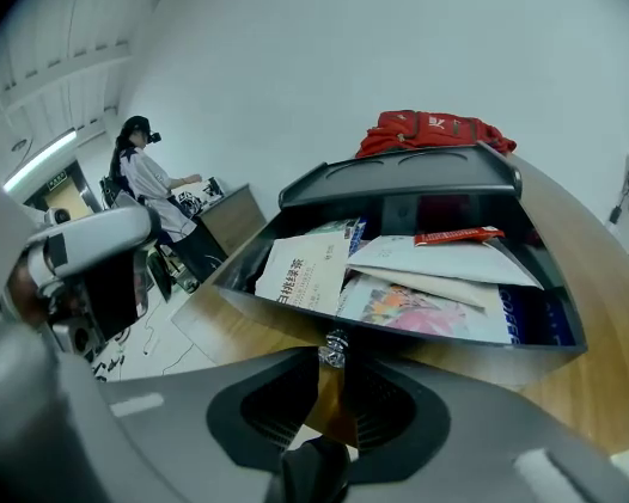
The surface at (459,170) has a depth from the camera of 13.7 cm.
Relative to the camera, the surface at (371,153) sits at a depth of 50.9 cm.
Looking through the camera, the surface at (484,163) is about 13.0 cm away.
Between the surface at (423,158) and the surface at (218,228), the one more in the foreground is the surface at (423,158).
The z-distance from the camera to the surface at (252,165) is 118.3 cm.
